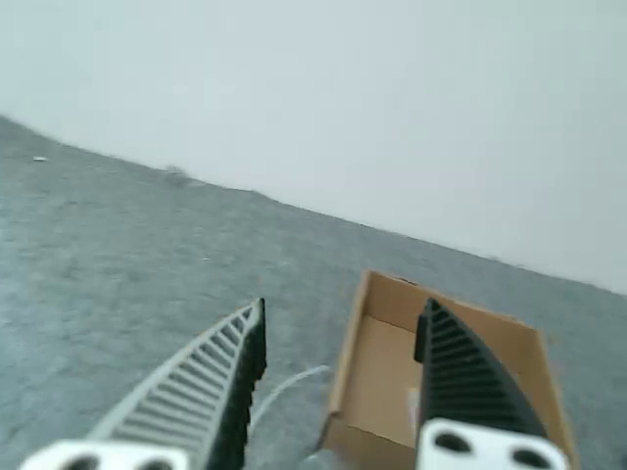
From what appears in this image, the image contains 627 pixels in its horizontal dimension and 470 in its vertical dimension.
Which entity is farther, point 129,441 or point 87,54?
point 87,54

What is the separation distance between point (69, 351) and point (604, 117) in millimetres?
534

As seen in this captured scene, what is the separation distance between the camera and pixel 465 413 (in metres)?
0.08

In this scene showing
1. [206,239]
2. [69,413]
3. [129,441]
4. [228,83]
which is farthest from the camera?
[228,83]

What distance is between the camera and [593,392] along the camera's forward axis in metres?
0.38

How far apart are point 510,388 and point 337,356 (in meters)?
0.25

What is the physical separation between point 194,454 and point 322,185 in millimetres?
508

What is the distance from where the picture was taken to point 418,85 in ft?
1.56

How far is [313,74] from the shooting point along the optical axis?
0.49m

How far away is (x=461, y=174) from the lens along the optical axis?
530 mm

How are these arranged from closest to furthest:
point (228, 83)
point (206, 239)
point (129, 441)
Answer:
point (129, 441) < point (206, 239) < point (228, 83)

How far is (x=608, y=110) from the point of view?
0.46m

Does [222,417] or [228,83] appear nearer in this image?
[222,417]

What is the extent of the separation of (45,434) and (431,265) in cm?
39.6

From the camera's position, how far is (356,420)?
0.30m

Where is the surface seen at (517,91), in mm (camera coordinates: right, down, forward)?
(217, -156, 466)

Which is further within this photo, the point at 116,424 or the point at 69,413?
the point at 69,413

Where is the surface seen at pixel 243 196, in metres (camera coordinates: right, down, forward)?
(-0.072, -0.046, 0.469)

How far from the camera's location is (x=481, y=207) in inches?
21.45

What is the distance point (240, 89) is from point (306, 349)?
33.2 centimetres

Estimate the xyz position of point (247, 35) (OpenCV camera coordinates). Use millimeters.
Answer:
(-70, -222, 482)

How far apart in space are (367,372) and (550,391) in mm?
135

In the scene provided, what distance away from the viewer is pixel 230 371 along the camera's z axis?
96 millimetres
